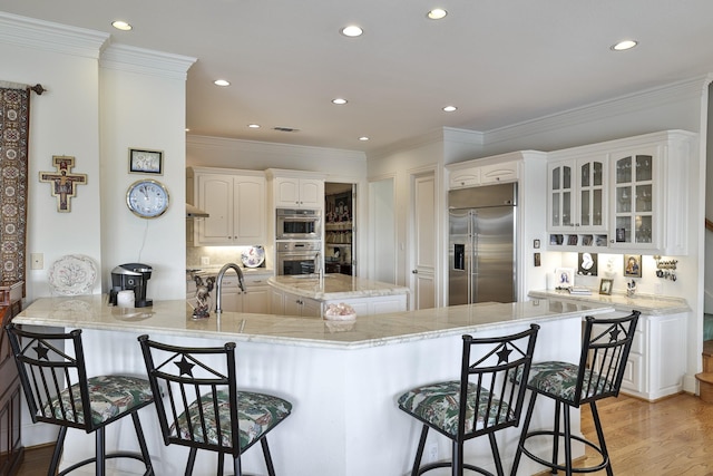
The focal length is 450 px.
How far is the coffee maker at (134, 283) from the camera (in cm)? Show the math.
Endpoints: (136, 262), (136, 307)
Actual size ~ 28.5 cm
Size in the image = 307 - 262 = 45 px
Distance from the camera = focal length * actual size / size in the image = 450 * 28.5 / 45 = 285.0 cm
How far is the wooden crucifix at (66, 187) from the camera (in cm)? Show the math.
Endpoints: (40, 171), (69, 212)
Actual size ~ 31.3 cm
Size in the image = sqrt((69 - 40)**2 + (212 - 171)**2) = 50 px
Distance from the camera = focal length * actual size / size in the image = 450 * 31.3 / 50 = 281.7 cm
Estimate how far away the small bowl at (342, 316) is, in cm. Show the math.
Endpoints: (323, 315), (356, 315)
Actual size ~ 16.8 cm
Size in the image = 356 - 323 = 33 px
Distance from the camera = focal length * actual size / size in the image = 450 * 16.8 / 33 = 229.1 cm
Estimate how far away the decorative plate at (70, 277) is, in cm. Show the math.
Endpoints: (48, 275), (98, 275)
Actual size ~ 31.6 cm
Size in the image = 98 - 48 = 50 px
Distance from the camera = focal length * actual size / size in the image = 450 * 31.6 / 50 = 284.4 cm
